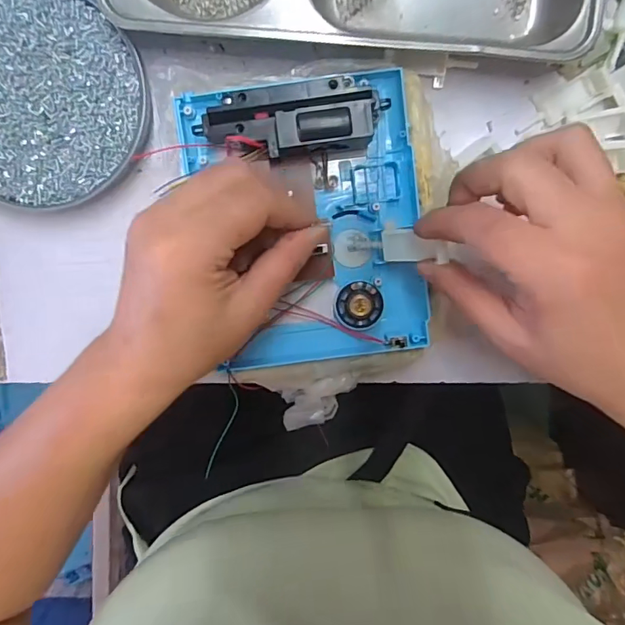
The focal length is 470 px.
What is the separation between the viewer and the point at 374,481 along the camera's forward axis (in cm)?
36.7

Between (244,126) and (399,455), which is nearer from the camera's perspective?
(244,126)

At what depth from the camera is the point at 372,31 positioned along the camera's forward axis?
0.283m

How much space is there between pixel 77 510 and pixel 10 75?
26.4cm

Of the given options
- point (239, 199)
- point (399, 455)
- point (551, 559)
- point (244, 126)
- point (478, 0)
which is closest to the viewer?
point (239, 199)

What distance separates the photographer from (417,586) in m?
0.230

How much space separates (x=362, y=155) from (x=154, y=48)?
151 millimetres

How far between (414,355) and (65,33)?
292mm

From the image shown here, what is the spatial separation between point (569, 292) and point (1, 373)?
35.7 centimetres

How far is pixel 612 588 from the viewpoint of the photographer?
2.304 feet

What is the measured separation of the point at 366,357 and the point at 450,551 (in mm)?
110

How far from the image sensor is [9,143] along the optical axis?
0.940 feet

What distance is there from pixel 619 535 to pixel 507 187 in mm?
653

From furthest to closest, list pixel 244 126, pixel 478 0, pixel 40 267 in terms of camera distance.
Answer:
pixel 40 267, pixel 478 0, pixel 244 126

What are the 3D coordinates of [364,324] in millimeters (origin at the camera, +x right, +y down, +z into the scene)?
(32, 5, 287)

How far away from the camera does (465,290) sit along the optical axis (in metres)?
0.233

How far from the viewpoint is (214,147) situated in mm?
271

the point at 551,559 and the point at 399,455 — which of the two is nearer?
the point at 399,455

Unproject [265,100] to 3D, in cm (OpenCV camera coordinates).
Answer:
(-2.6, -11.9, 25.1)

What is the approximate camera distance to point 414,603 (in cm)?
22.3

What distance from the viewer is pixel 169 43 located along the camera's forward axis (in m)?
0.289

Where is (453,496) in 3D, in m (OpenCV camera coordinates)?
(0.113, 0.144, 0.386)
